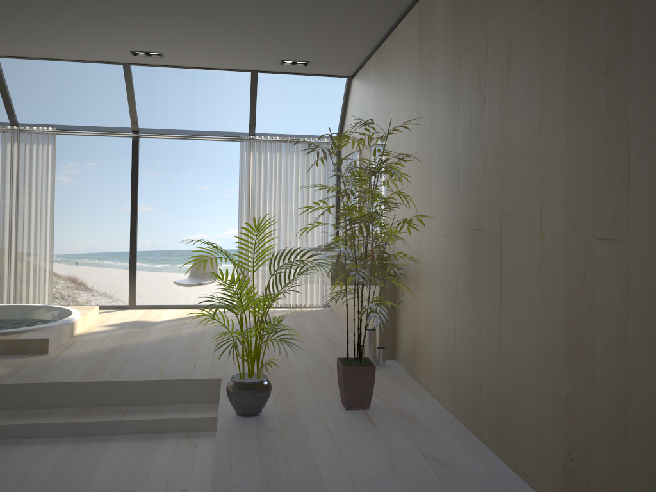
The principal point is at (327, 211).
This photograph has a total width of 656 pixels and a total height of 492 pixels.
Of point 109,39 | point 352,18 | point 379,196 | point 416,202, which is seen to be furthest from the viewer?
point 109,39

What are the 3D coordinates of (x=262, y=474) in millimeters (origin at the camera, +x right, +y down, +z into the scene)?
(-290, 1157, 2501)

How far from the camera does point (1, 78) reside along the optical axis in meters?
6.10

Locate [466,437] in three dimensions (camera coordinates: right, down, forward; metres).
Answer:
(0.72, 1.18, 2.96)

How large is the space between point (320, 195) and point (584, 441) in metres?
5.12

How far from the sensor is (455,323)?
10.8ft

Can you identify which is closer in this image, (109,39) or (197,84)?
(109,39)

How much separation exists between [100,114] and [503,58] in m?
15.3

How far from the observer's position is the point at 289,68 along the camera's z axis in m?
6.19

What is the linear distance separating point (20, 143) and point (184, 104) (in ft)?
35.1

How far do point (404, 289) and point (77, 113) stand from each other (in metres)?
14.1

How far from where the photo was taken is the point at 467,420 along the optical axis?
3.11 m

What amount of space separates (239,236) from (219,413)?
3721mm

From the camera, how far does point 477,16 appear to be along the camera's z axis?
3082 millimetres

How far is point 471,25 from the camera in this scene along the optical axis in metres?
3.16

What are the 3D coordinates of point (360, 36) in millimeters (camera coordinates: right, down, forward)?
(289, -1565, 5068)

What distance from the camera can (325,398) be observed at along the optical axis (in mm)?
3569

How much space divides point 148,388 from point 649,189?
131 inches

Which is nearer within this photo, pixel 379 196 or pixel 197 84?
pixel 379 196

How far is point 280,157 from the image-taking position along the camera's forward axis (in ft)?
22.7

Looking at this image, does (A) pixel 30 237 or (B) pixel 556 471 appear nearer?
(B) pixel 556 471

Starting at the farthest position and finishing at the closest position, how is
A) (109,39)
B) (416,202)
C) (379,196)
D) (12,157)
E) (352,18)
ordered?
(12,157), (109,39), (352,18), (416,202), (379,196)

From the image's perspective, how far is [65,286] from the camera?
15.6 metres
